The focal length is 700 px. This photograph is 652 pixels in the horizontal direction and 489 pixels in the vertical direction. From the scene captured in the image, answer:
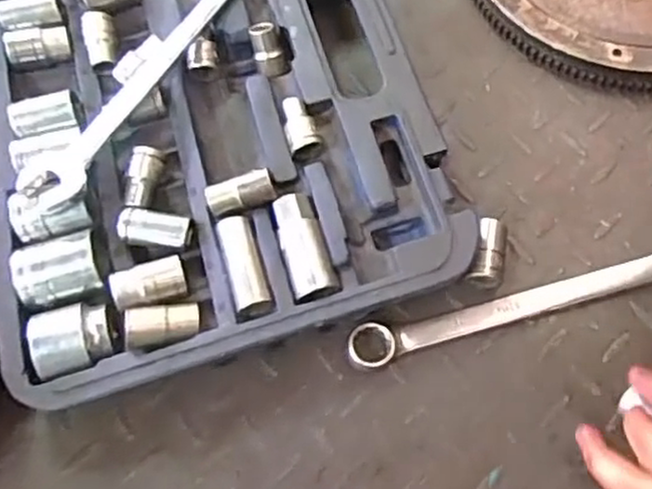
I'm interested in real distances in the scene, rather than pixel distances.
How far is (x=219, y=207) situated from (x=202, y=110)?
9.4 cm

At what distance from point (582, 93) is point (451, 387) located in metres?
0.231

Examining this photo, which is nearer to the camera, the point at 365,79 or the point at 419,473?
the point at 419,473

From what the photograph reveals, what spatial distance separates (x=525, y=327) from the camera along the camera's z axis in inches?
16.65

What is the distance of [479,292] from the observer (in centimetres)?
43.2

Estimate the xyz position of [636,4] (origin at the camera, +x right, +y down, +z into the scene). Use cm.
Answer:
(22.9, -17.7, 48.1)

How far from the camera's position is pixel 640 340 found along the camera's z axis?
0.409 meters

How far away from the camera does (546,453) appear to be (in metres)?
0.389

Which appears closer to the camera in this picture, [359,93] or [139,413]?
[139,413]

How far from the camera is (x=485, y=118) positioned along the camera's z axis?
479 millimetres

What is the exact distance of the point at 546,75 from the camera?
489 millimetres

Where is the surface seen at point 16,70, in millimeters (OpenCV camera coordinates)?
(-206, -118, 489)

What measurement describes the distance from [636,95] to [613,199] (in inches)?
3.43

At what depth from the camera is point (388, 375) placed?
1.377 feet

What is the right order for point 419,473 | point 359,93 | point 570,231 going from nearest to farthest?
point 419,473, point 570,231, point 359,93

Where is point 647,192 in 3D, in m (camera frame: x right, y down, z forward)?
(0.214, -0.034, 0.441)

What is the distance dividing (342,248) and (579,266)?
153mm

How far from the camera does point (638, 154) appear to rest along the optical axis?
17.88 inches

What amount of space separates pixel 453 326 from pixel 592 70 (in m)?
0.210

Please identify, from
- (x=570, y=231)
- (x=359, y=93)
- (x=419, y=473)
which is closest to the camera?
(x=419, y=473)

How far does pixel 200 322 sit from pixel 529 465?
201mm

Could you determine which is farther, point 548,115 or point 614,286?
point 548,115

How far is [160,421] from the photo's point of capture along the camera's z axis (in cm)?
42.7
